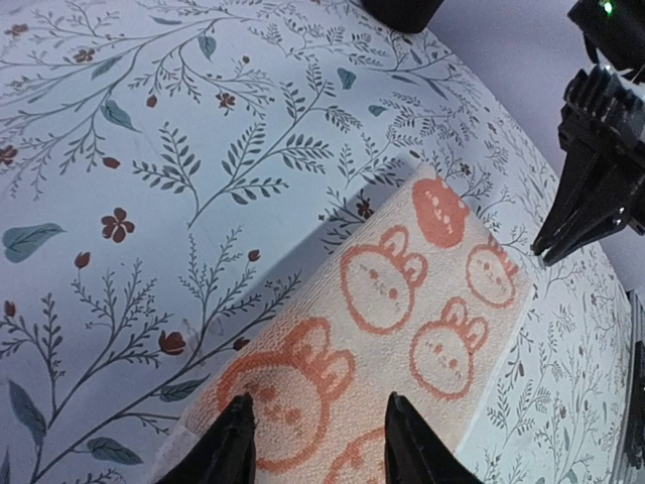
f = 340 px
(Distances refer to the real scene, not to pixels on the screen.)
> Tell me how far it is between pixel [181, 57] and pixel [258, 385]. Reply in plain English.
I'd say 21.1 centimetres.
> How far does pixel [275, 171] lie from the point of view of this shot? Reply in plain English.
Close to 19.5 centimetres.
> closest to cam between pixel [392, 113] and pixel [273, 227]? Reply in plain English.
I'd say pixel [273, 227].
> closer to camera: pixel [181, 57] or pixel [258, 385]? Reply in plain English.
Pixel [258, 385], it seems.
> Give the depth of pixel [190, 340] relative to the camera. Reply in plain English.
Roughly 13.7 centimetres from the viewpoint.
> Find the depth of pixel [292, 163]. Reply in plain English.
It's about 20.3 centimetres away.
> Can you measure pixel [190, 340] to pixel [392, 113]? Reply in plain English.
Roughly 23.6 centimetres.
> What's the 3D distance pixel [273, 227] to pixel [275, 171]? Reply in plain English.
Straight line: 3.6 centimetres.
